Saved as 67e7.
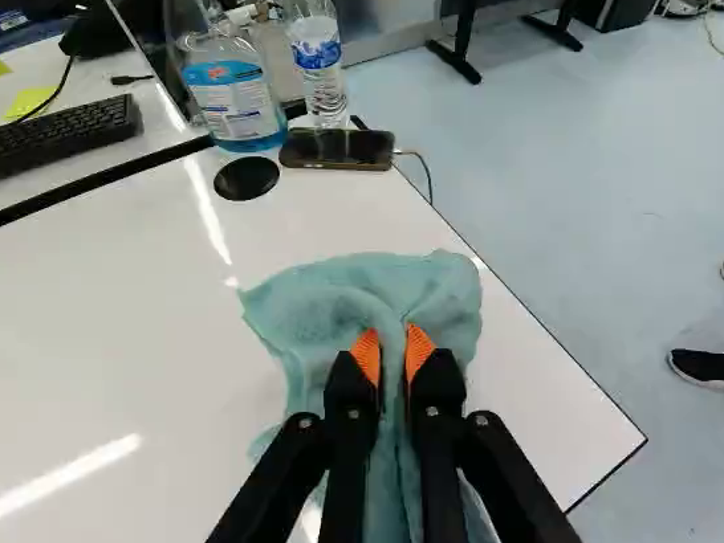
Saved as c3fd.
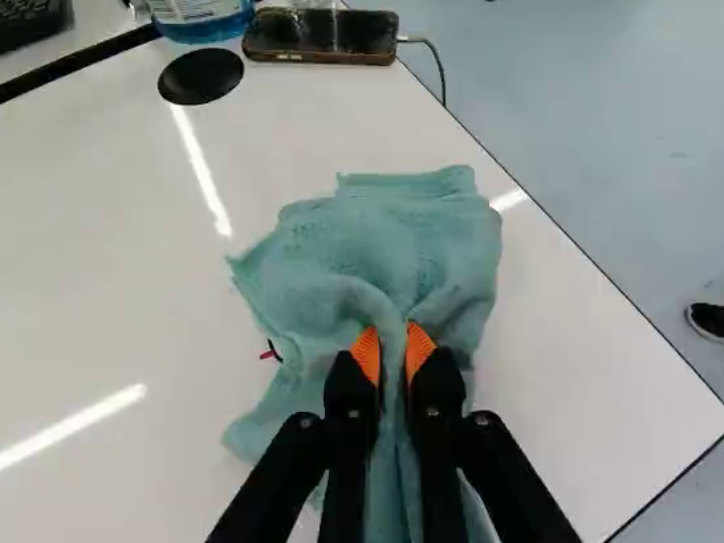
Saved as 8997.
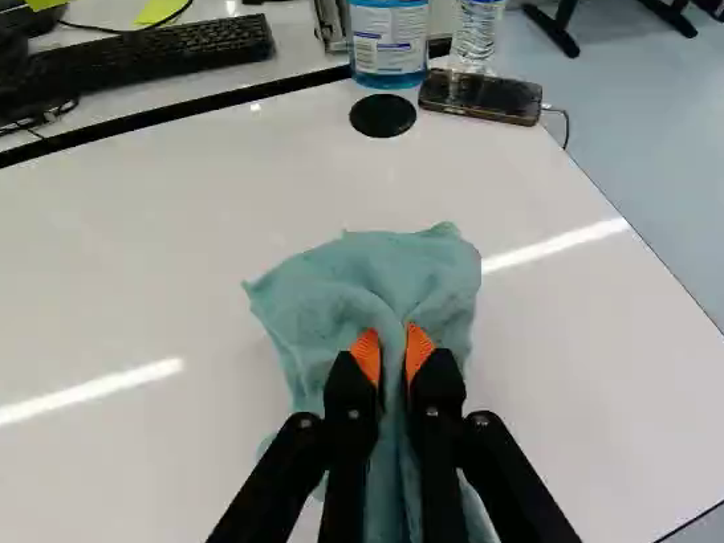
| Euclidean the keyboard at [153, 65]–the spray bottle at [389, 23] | 0.3 meters |
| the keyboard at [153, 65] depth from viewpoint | 0.5 meters |
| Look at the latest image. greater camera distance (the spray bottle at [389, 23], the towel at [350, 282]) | the spray bottle |
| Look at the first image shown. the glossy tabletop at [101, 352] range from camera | 0.3 meters |
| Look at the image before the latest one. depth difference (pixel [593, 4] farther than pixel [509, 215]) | 1.4 meters |
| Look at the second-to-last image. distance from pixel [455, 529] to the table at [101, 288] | 0.3 meters |
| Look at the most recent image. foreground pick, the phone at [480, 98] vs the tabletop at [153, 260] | the tabletop |
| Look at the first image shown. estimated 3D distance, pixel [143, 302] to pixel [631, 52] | 3.3 meters |
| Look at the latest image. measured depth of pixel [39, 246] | 0.4 meters |
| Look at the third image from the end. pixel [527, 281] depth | 1.2 meters |
